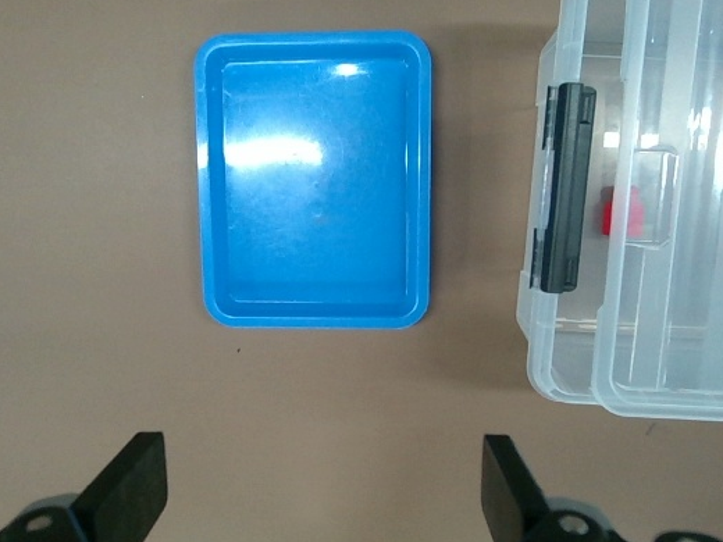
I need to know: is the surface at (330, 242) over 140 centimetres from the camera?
No

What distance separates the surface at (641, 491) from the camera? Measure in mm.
Around 680 millimetres.

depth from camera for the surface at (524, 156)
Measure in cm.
It's roughly 62.3 centimetres from the lens.

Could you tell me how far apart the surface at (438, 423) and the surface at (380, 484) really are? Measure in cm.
The distance is about 11.1 centimetres.

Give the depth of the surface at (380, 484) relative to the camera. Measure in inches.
Somewhere near 27.2 inches.

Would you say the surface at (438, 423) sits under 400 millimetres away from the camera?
No

